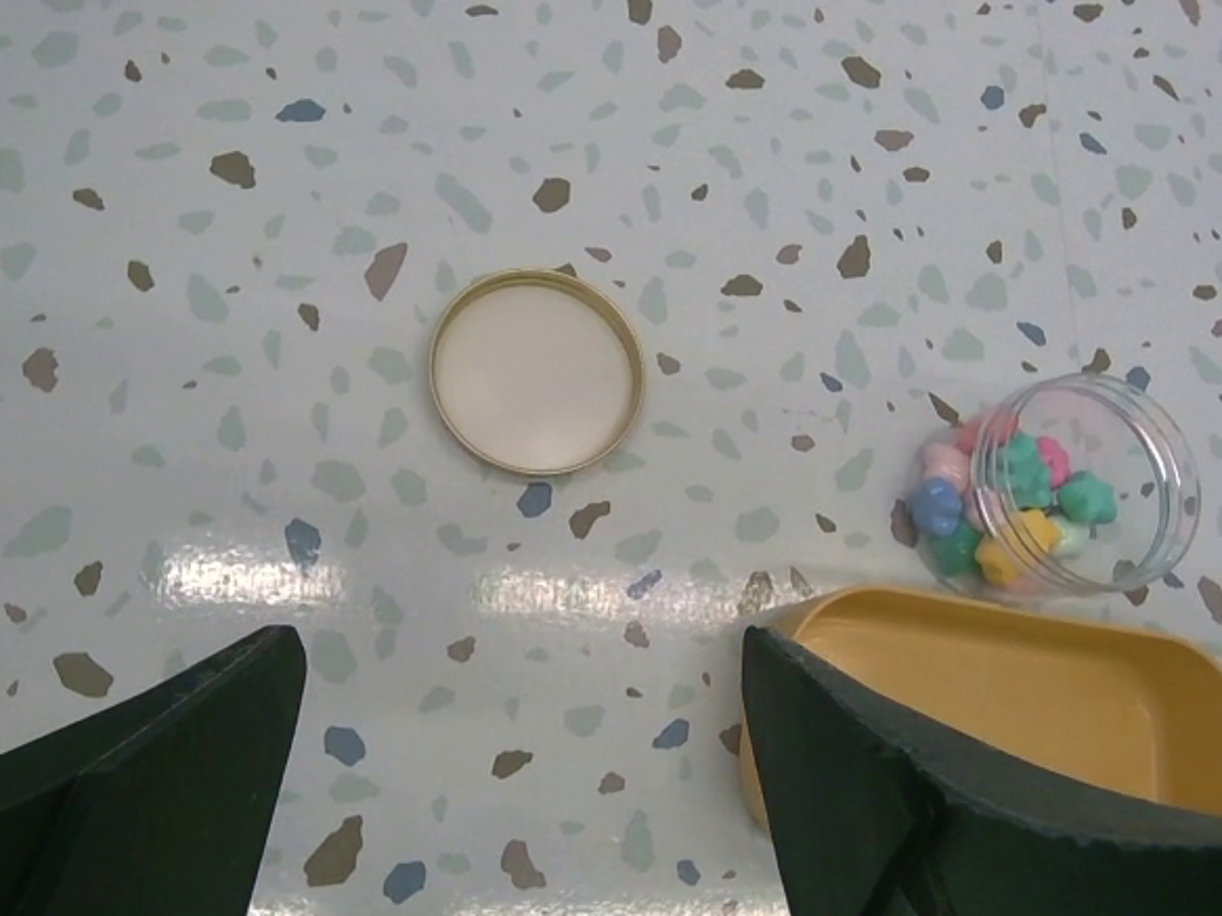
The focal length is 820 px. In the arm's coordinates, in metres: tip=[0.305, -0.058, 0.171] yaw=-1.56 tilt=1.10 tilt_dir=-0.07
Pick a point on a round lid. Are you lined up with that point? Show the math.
Round lid: pixel (535, 357)
Going straight down, the gripper lands at: (474, 682)
Error right in the image ~ 0.021 m
Error up in the image ~ 0.128 m
Image right, in the arm's axes = (cos(yaw), sin(yaw)) = (cos(-1.56), sin(-1.56)) = (0.011, -1.000)
Image up, in the arm's axes = (-sin(yaw), cos(yaw)) = (1.000, 0.011)
Move = error right * image right + error up * image up = 0.021 * (0.011, -1.000) + 0.128 * (1.000, 0.011) = (0.128, -0.020) m
Goal = tip + move = (0.305, -0.058) + (0.128, -0.020) = (0.433, -0.078) m
Length of the move = sqrt(0.128**2 + (-0.020)**2) = 0.130 m
Lined up (within 0.02 m)? 0.130 >= 0.02, so no
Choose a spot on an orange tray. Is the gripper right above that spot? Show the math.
Orange tray: pixel (1111, 707)
Going straight down, the gripper lands at: (474, 682)
Error right in the image ~ 0.267 m
Error up in the image ~ -0.011 m
Image right, in the arm's axes = (cos(yaw), sin(yaw)) = (cos(-1.56), sin(-1.56)) = (0.011, -1.000)
Image up, in the arm's axes = (-sin(yaw), cos(yaw)) = (1.000, 0.011)
Move = error right * image right + error up * image up = 0.267 * (0.011, -1.000) + (-0.011) * (1.000, 0.011) = (-0.008, -0.267) m
Goal = tip + move = (0.305, -0.058) + (-0.008, -0.267) = (0.297, -0.325) m
Length of the move = sqrt((-0.008)**2 + (-0.267)**2) = 0.267 m
Lined up (within 0.02 m)? 0.267 >= 0.02, so no
